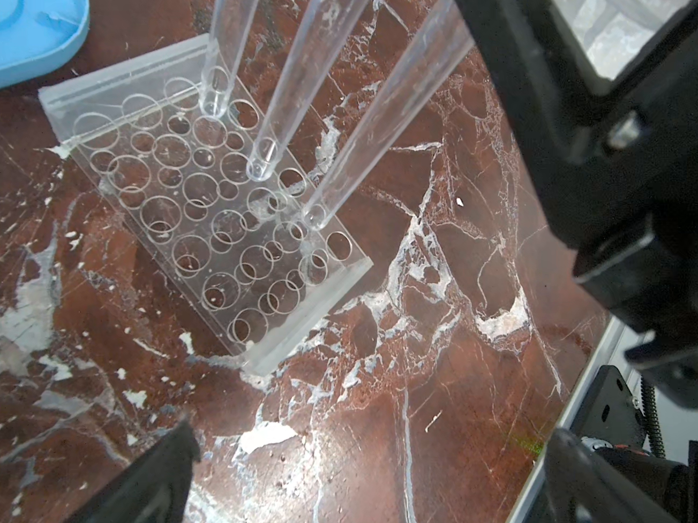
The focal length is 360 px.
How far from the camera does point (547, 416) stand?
28.0 centimetres

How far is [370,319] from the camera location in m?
0.224

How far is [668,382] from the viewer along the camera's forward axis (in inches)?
2.58

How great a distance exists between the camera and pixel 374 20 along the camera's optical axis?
274 millimetres

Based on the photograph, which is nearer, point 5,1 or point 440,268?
point 5,1

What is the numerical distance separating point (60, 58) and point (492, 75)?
186 mm

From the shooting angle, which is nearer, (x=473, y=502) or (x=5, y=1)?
(x=5, y=1)

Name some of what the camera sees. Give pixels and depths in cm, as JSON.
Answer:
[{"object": "rack", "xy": [189, 204], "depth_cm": 18.5}]

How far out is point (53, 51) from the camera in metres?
0.158

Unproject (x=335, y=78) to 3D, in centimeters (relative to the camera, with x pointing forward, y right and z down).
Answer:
(24.5, -0.9, -11.9)

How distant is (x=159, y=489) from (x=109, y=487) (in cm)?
1.2

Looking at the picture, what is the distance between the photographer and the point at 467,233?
27.7 centimetres

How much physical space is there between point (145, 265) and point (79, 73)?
3.63 inches

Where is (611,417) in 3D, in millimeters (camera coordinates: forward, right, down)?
(299, 223, 123)

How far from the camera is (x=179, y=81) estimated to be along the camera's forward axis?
188 millimetres

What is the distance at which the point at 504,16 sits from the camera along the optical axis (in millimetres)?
75

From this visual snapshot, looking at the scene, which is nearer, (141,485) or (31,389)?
(141,485)

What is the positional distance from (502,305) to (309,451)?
0.176 metres
